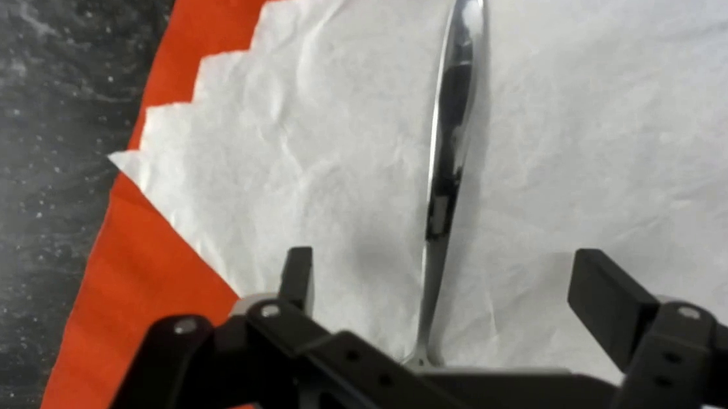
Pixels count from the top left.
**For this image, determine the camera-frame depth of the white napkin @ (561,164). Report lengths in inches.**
About 6.3 in.

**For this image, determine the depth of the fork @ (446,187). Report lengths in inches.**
About 6.4 in.

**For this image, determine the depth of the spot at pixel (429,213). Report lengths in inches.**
About 6.5 in.

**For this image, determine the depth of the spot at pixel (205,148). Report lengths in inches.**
About 6.3 in.

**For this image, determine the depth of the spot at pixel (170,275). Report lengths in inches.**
About 7.0 in.

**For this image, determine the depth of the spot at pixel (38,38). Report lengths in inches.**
About 6.0 in.

